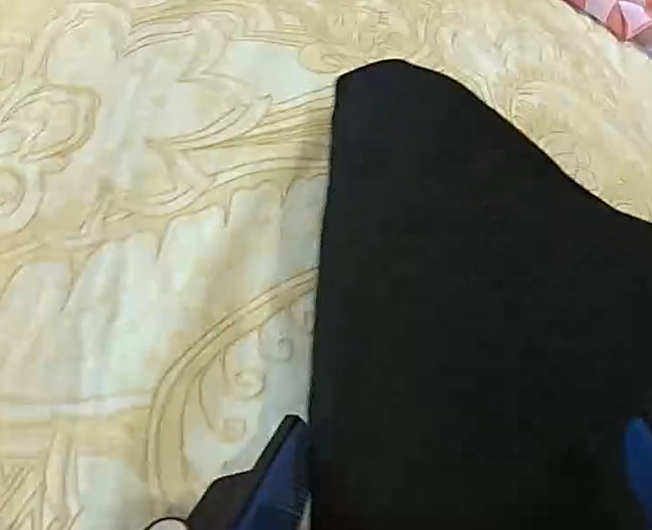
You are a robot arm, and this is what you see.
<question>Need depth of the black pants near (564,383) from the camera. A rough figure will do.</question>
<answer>14 cm</answer>
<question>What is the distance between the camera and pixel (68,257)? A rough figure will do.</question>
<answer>14 cm</answer>
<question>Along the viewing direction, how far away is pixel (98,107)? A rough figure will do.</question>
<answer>16 cm</answer>
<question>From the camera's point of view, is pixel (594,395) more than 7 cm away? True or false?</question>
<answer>True</answer>
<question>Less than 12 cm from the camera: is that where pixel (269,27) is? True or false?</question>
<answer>False</answer>
